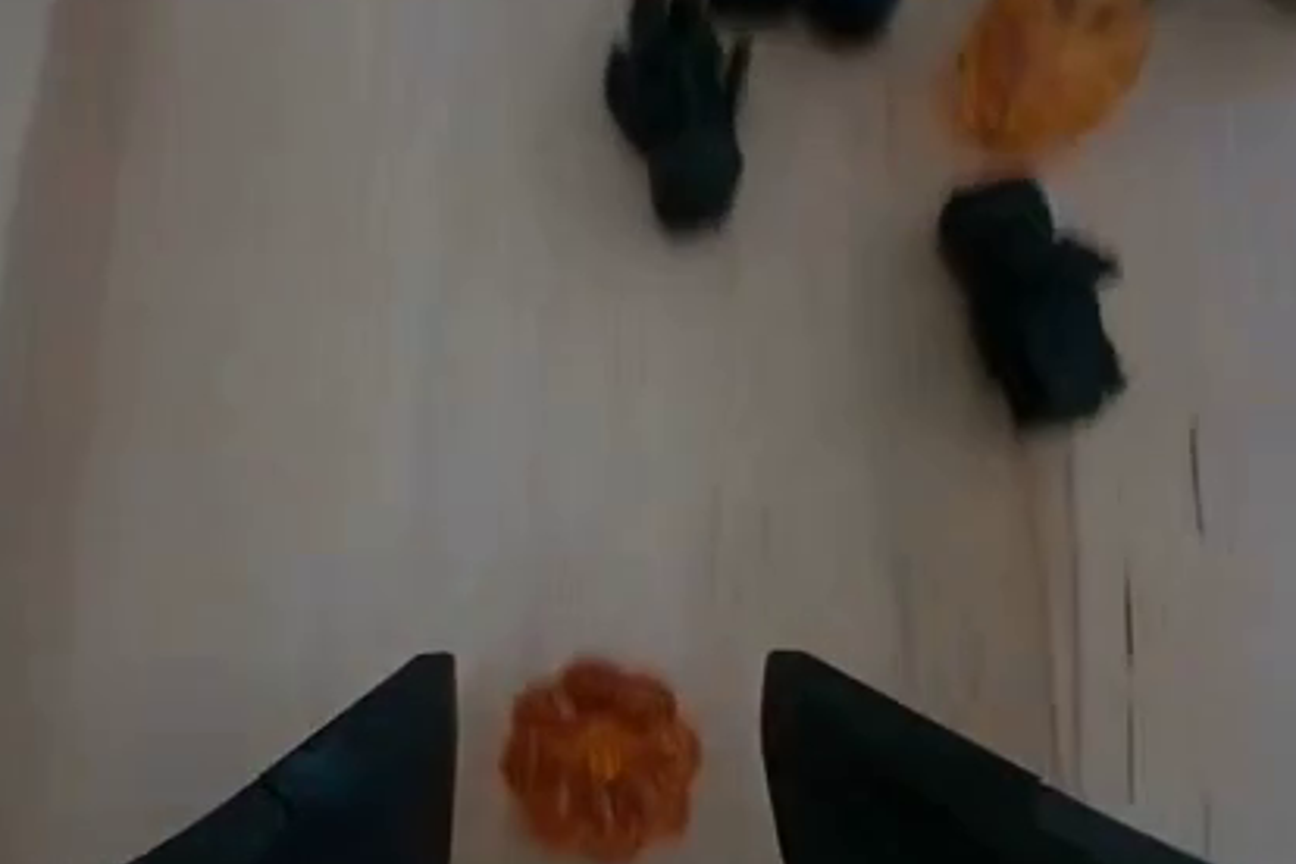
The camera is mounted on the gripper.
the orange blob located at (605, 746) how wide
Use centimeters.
2.1 cm.
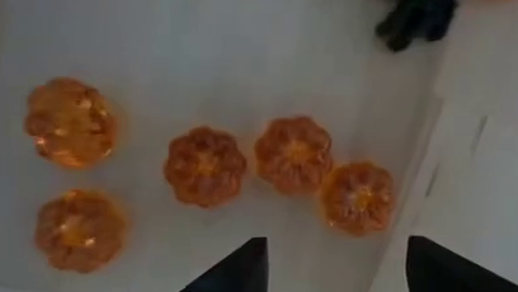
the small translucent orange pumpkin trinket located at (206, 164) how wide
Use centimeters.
2.2 cm.
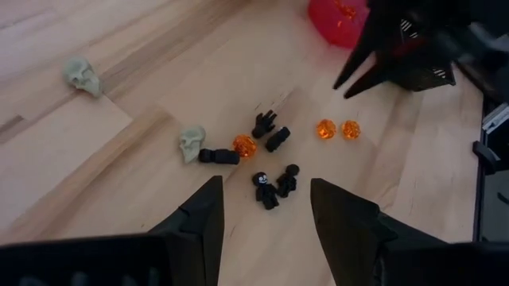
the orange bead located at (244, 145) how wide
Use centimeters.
2.2 cm.
